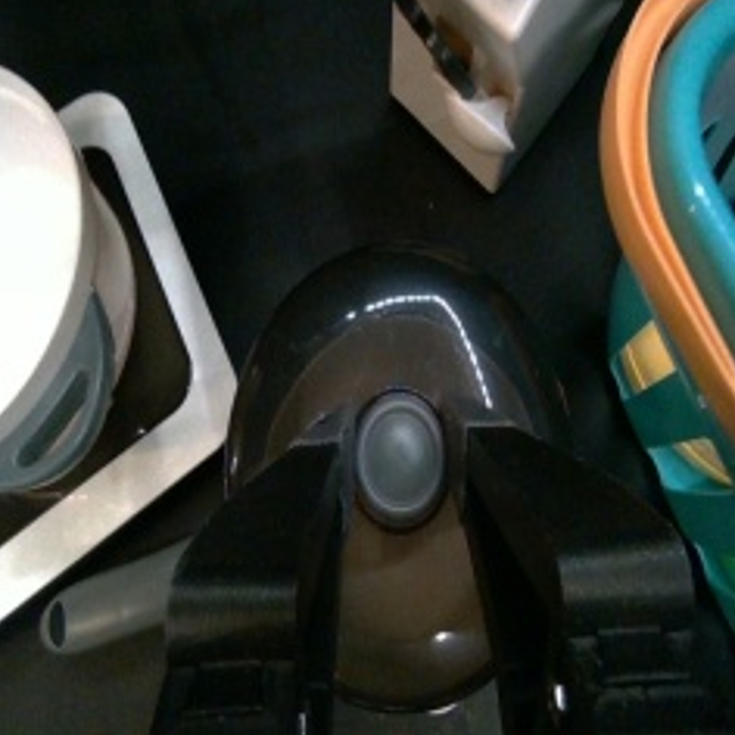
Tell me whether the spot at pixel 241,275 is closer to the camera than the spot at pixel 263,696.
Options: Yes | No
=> No
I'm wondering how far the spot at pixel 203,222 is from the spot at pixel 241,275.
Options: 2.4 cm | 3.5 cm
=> 3.5 cm
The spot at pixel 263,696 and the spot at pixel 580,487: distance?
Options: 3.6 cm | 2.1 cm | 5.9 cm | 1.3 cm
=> 5.9 cm
